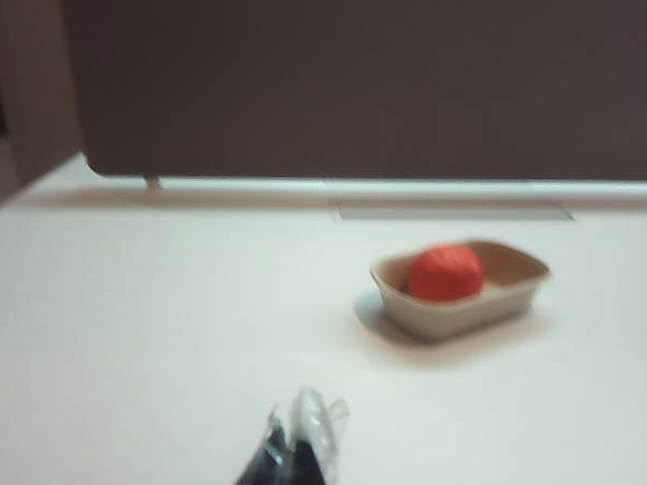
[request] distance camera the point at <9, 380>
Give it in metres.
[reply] 0.407 m
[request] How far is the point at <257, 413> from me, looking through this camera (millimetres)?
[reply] 375 mm
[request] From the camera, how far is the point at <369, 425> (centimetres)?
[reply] 36.6 cm
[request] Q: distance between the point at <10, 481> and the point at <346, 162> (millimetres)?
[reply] 657 mm
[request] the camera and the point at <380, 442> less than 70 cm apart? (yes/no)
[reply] yes
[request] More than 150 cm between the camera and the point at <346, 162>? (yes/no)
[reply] no
